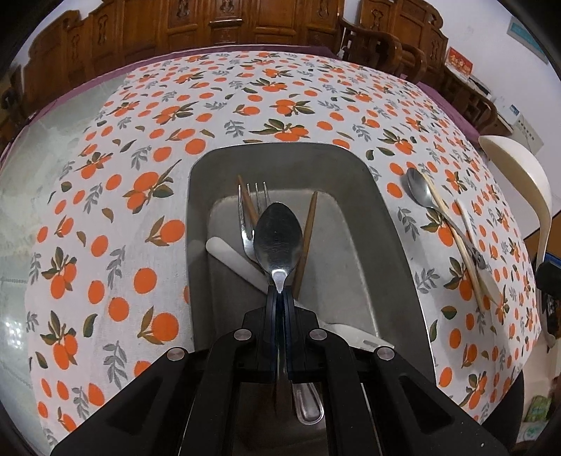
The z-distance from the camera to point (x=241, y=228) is 16.3cm.
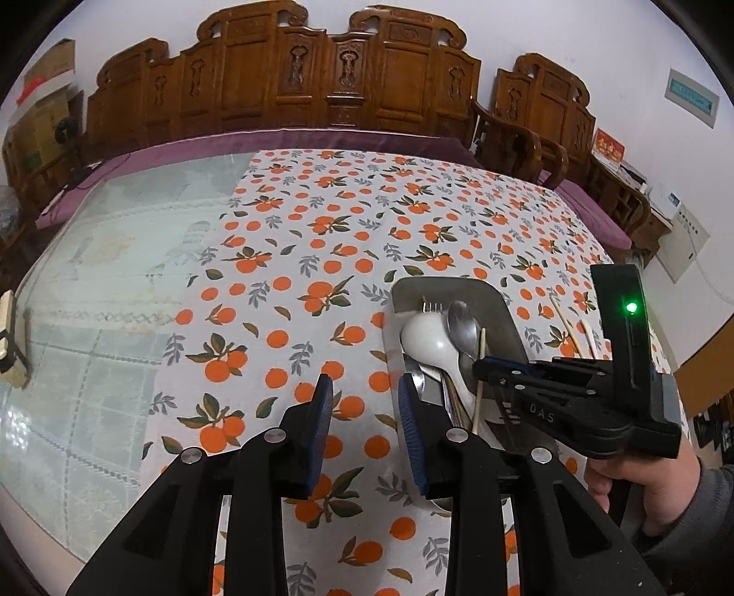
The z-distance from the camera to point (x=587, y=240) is 51.7cm.
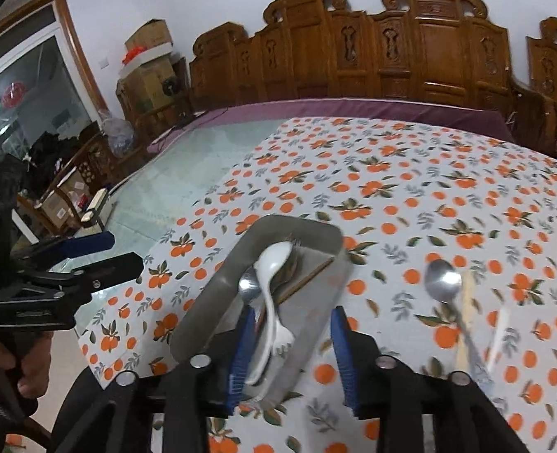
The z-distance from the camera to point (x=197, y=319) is 25.7cm.
